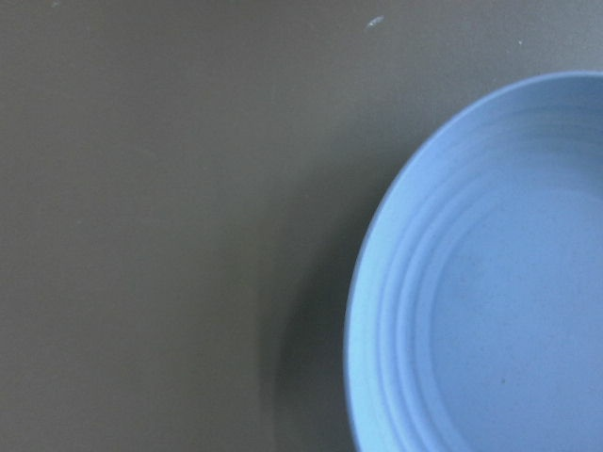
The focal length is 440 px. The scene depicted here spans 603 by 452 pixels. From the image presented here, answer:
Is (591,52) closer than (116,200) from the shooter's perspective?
No

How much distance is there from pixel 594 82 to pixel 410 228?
10.4 centimetres

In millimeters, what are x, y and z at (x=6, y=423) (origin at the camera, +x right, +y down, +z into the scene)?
(-109, 72, 160)

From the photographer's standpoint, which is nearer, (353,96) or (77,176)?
(77,176)

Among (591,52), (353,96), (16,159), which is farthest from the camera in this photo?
(591,52)

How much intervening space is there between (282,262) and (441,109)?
0.10m

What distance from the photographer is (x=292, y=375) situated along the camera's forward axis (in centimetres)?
18.0

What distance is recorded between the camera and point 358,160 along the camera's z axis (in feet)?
0.64

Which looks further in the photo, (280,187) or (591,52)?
(591,52)

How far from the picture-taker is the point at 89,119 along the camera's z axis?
17.6cm

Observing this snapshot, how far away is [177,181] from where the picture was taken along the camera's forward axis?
17.9cm

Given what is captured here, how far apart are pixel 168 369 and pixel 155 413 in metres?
0.02

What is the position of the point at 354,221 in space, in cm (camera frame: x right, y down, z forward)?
(2.3, -0.3, 19.1)

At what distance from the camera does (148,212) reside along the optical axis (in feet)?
0.58

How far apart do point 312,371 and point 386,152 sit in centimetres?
10.1

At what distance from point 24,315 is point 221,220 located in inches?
3.22

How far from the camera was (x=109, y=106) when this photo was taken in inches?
6.99

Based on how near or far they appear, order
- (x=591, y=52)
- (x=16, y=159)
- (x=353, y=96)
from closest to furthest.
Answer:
1. (x=16, y=159)
2. (x=353, y=96)
3. (x=591, y=52)

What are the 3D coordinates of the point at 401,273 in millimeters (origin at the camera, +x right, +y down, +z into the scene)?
(43, 19, 188)

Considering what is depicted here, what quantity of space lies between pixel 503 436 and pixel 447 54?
0.17m

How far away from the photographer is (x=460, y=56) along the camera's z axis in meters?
0.21

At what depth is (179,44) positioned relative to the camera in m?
0.18

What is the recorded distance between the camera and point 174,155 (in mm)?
180
